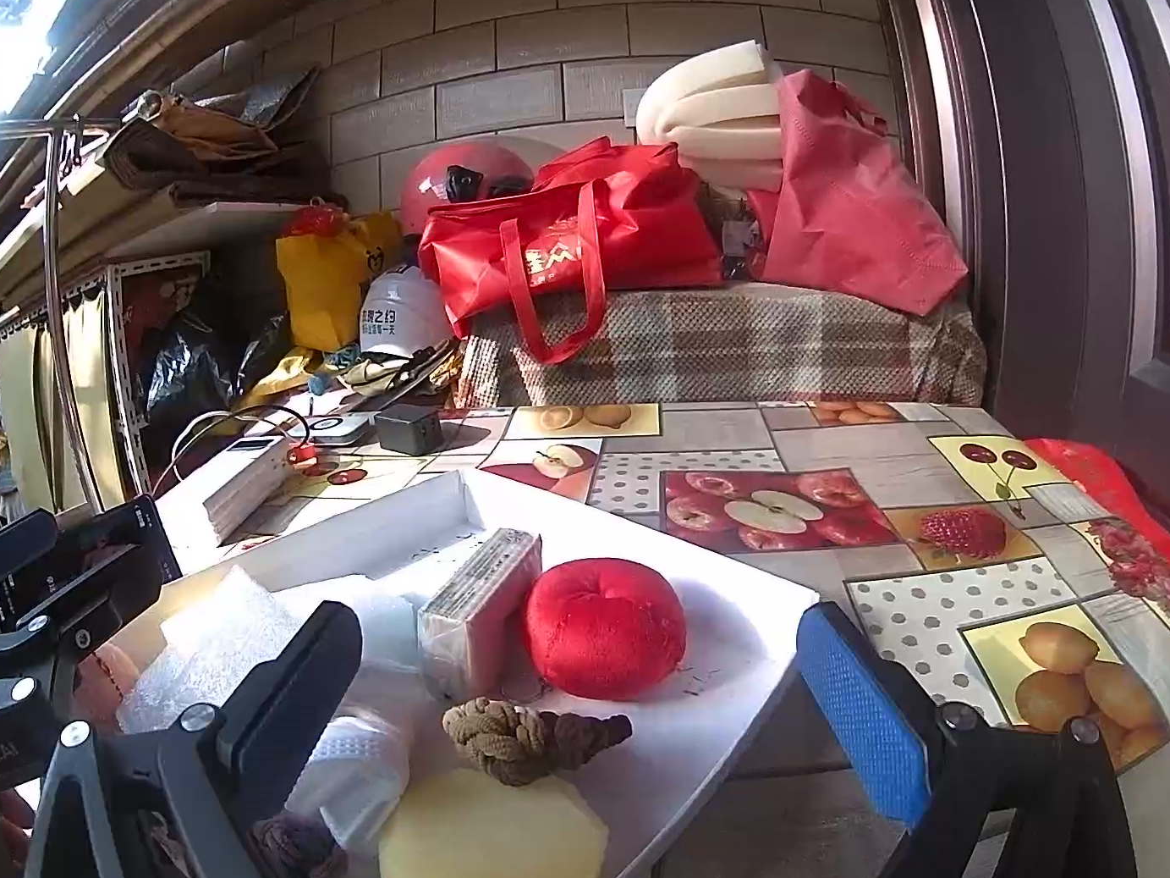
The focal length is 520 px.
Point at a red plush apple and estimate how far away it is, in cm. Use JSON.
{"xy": [605, 628], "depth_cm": 18.6}
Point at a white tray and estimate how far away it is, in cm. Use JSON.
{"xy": [721, 600], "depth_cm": 22.9}
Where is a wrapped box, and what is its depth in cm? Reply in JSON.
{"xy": [479, 607], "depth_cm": 19.0}
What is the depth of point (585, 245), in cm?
60.2
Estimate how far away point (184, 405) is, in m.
0.797
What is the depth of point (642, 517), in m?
0.353
